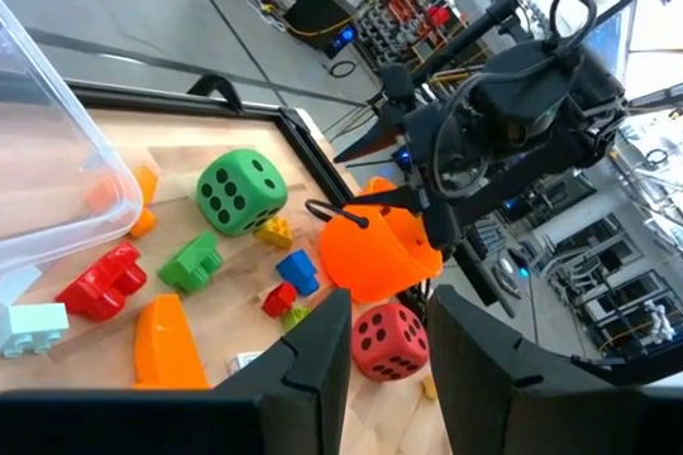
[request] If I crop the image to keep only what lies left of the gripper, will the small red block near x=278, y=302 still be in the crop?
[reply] Yes.
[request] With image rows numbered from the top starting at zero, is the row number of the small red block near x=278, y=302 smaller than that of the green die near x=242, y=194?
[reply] No.
